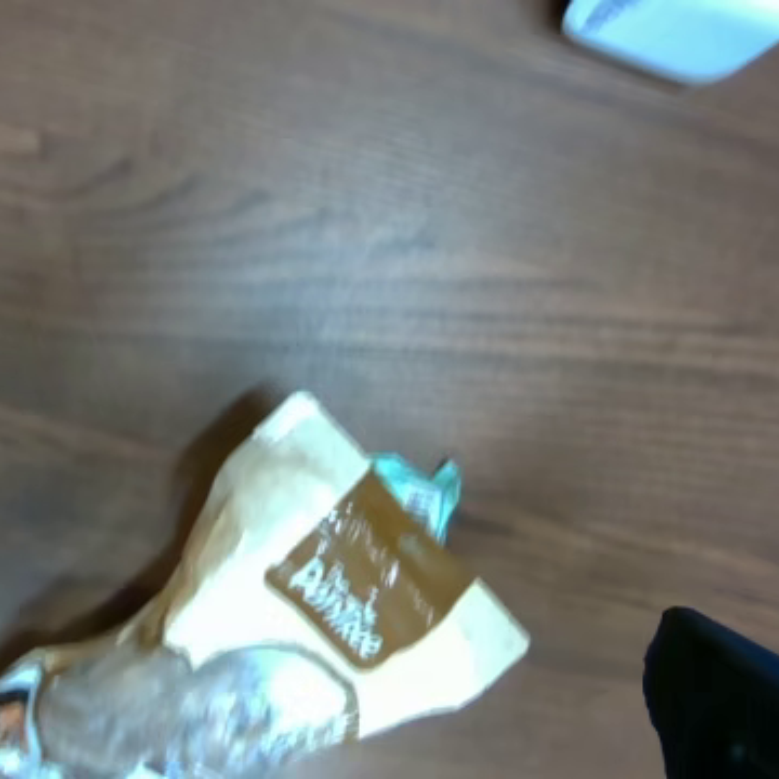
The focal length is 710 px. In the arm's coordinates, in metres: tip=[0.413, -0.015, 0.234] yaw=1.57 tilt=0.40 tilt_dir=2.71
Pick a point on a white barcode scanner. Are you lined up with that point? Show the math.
White barcode scanner: at (689, 40)
Spot straight below the gripper: (209, 412)
Gap right in the picture ≈ 0.214 m
Gap up in the picture ≈ 0.171 m
Picture right, in the arm's axes = (cos(yaw), sin(yaw)) = (cos(1.57), sin(1.57)) = (0.001, 1.000)
Picture up, in the arm's axes = (-sin(yaw), cos(yaw)) = (-1.000, 0.001)
Move = gap right × picture right + gap up × picture up = 0.214 × (0.001, 1.000) + 0.171 × (-1.000, 0.001) = (-0.171, 0.214) m
Target = tip + move = (0.413, -0.015) + (-0.171, 0.214) = (0.242, 0.199) m
Length of the move = √((-0.171)² + 0.214²) = 0.274 m
Lined up (within 0.02 m)? 0.274 ≥ 0.02, so no
